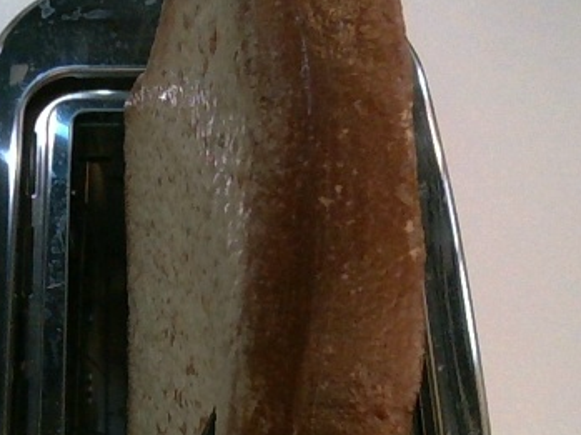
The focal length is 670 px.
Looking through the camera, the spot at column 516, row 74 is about 49.7 cm away.
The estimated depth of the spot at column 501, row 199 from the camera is 45.7 cm.
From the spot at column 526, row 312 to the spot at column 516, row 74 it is 17.4 cm.
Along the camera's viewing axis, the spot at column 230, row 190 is 7.5 cm out.
